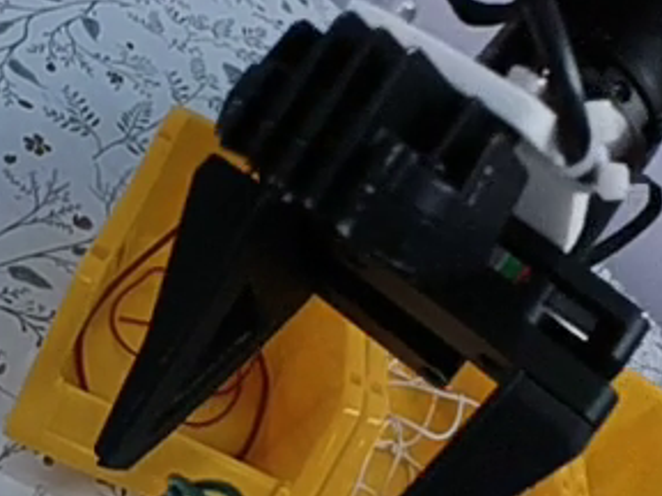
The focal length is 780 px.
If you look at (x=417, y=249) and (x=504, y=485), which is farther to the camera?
(x=504, y=485)

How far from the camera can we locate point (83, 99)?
1.548ft

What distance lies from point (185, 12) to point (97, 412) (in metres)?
0.446

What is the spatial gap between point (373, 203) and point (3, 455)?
25.2 centimetres

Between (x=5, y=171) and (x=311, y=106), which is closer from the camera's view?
(x=311, y=106)

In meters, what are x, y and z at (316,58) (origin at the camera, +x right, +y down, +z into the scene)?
(-0.002, -0.023, 0.095)

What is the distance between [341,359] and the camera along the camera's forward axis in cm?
32.0

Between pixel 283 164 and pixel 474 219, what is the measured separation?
0.084 ft

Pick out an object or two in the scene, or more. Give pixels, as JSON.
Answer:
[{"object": "reddish-brown cable", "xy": [260, 393]}]

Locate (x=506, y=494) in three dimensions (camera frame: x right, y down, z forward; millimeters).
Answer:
(36, 49, 151)

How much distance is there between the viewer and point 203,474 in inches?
11.32

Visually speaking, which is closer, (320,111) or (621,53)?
(320,111)

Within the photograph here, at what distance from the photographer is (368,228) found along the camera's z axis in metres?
0.093

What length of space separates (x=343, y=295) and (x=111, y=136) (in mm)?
294

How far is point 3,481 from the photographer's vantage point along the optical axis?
0.278 m

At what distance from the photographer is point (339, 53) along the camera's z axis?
3.77 inches

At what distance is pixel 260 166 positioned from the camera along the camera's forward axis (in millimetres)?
98

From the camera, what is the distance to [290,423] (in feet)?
1.090
